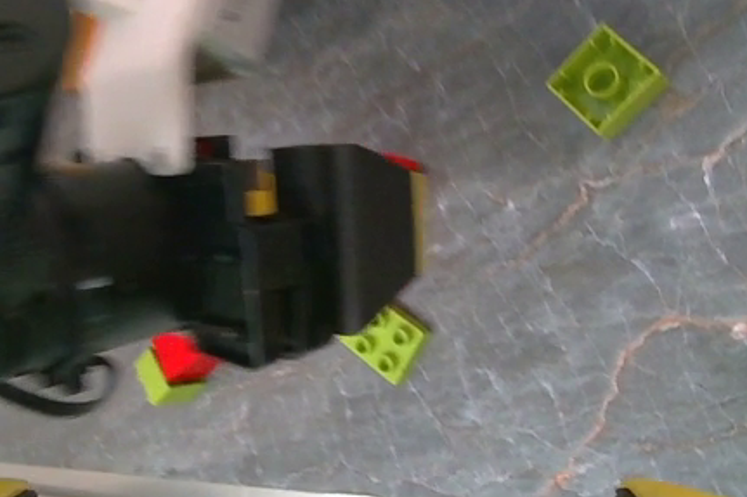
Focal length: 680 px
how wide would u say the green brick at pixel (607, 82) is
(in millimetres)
About 36 millimetres
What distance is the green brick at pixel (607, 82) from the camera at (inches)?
About 10.7 inches
